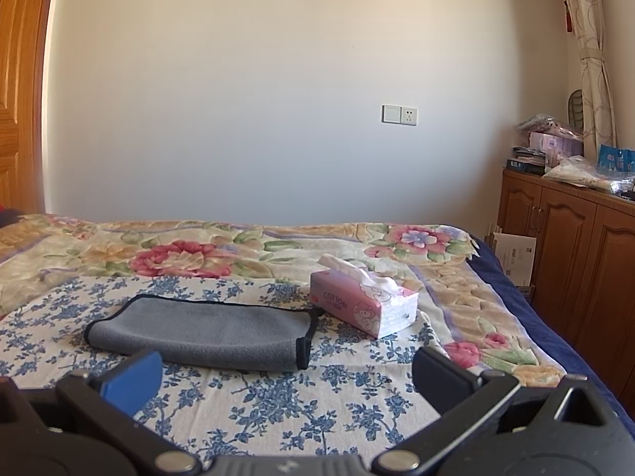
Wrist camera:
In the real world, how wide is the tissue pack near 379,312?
Around 6.6 centimeters across.

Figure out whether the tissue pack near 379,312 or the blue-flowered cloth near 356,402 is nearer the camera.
Pretty sure it's the blue-flowered cloth.

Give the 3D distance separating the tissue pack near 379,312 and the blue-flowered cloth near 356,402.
Approximately 16.1 centimeters.

